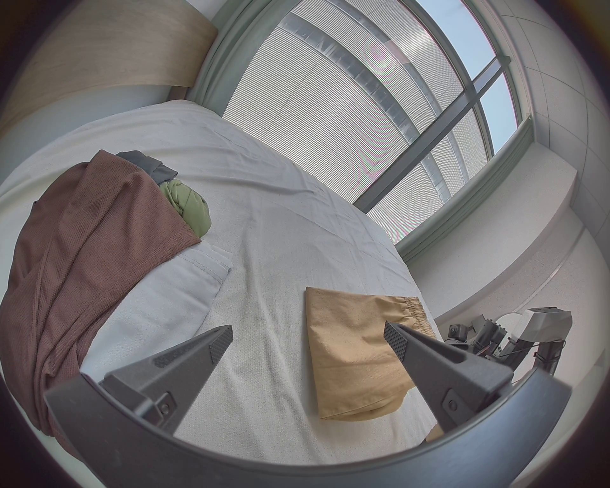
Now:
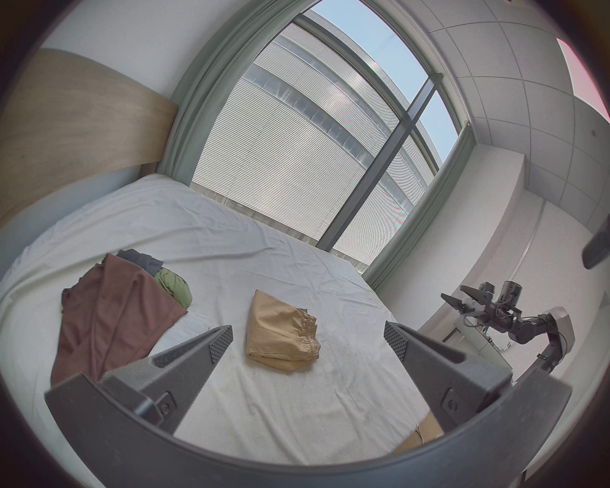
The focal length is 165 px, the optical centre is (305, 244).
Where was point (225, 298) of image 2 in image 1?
[257, 233]
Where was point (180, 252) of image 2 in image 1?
[203, 170]
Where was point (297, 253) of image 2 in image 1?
[337, 205]
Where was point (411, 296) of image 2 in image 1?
[438, 281]
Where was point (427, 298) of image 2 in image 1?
[454, 287]
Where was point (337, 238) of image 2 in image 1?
[378, 200]
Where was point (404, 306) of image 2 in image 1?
[428, 290]
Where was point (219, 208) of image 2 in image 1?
[254, 141]
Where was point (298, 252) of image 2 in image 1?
[338, 205]
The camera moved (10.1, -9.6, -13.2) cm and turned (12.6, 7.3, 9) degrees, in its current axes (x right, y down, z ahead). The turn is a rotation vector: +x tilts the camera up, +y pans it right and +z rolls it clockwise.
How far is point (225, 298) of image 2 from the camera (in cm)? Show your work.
Match in image 1: (257, 233)
Lens distortion: too large to triangulate
Estimated depth ≈ 48.7 cm
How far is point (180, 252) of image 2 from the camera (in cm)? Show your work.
Match in image 1: (203, 170)
Lens distortion: too large to triangulate
Estimated depth ≈ 50.6 cm
